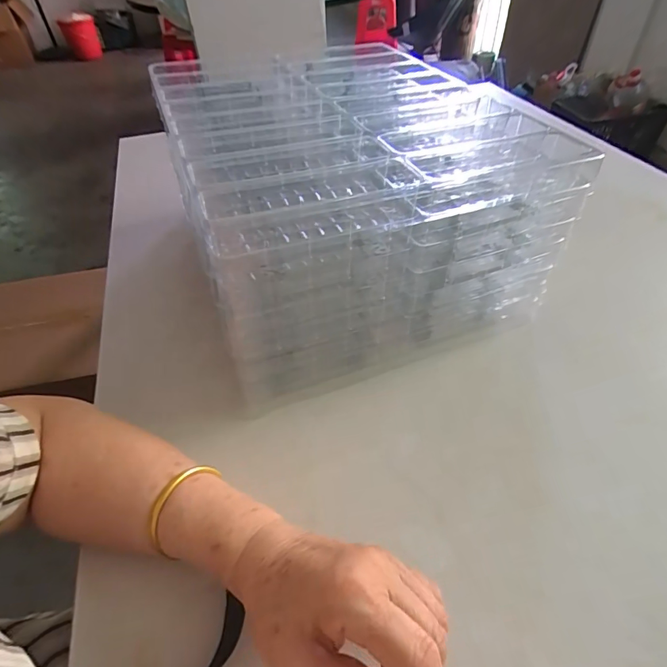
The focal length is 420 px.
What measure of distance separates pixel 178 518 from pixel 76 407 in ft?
0.452

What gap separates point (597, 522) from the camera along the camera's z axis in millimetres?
328

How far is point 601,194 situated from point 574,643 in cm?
56.7

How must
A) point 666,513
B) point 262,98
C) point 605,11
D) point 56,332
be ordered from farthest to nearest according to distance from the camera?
point 605,11 → point 56,332 → point 262,98 → point 666,513

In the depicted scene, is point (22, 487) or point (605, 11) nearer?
point (22, 487)

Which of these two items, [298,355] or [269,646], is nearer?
[269,646]

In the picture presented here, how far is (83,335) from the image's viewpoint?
858 millimetres

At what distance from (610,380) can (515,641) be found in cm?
26.0

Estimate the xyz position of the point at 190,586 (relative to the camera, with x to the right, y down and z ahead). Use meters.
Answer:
(-0.108, 0.190, 0.313)

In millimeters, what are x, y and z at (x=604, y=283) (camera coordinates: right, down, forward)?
(319, -59, 492)

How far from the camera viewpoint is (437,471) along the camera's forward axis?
0.359m

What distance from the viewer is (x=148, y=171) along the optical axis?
0.867 m

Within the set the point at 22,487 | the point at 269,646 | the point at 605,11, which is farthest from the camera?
the point at 605,11

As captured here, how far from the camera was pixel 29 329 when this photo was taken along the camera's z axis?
2.914ft

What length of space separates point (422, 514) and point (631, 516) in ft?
0.531

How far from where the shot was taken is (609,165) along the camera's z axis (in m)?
0.661

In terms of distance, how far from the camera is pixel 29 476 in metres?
0.297

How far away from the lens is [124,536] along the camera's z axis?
0.993 feet

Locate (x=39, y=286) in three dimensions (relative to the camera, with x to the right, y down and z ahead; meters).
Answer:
(-0.716, -0.114, 1.017)

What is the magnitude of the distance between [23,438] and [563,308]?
0.515 metres

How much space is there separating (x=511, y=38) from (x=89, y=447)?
8.998 feet

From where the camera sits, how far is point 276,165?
57.0cm

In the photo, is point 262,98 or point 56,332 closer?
point 262,98
